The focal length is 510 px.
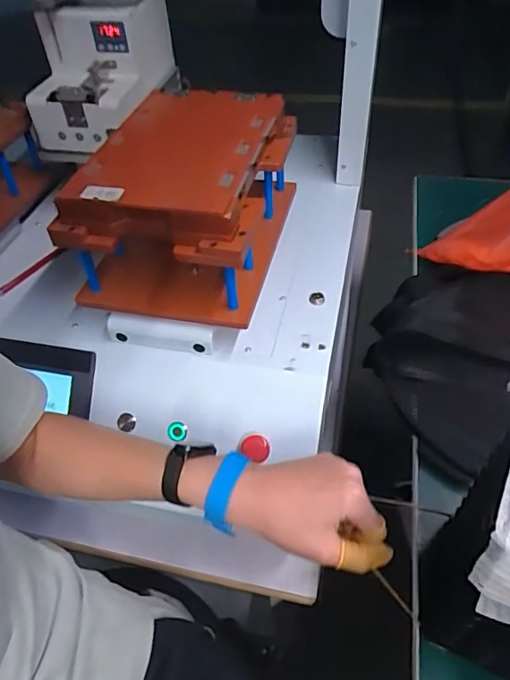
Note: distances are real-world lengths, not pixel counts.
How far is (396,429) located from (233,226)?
2.805 ft

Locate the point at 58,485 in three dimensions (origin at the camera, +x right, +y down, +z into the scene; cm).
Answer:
(-17.8, 13.1, 45.9)

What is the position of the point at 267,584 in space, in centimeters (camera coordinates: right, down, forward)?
(1.4, 28.1, 58.3)

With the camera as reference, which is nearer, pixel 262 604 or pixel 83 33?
pixel 83 33

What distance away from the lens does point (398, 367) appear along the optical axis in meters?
0.49

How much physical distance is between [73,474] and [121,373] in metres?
0.14

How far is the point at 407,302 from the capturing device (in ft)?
1.71

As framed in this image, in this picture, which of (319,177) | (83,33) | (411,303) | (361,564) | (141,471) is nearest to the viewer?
(361,564)

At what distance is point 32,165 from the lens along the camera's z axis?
742 mm

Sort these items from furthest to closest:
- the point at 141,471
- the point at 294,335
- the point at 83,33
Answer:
the point at 83,33, the point at 294,335, the point at 141,471

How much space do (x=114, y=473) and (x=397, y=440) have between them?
876 mm

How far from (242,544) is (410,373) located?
288 millimetres

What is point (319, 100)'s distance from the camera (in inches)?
92.92

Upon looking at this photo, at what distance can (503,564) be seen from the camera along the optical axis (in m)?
0.22

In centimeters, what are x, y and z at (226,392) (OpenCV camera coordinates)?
(-3.0, 5.6, 54.4)

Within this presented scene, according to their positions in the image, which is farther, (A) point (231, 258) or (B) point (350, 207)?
(B) point (350, 207)

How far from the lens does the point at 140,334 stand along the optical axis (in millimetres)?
553

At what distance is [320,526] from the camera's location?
0.39 meters

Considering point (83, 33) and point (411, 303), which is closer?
point (411, 303)

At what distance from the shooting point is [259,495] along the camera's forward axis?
0.40 m

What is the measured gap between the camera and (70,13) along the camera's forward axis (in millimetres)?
612

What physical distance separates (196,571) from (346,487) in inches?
11.73

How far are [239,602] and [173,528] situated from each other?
13.03 inches
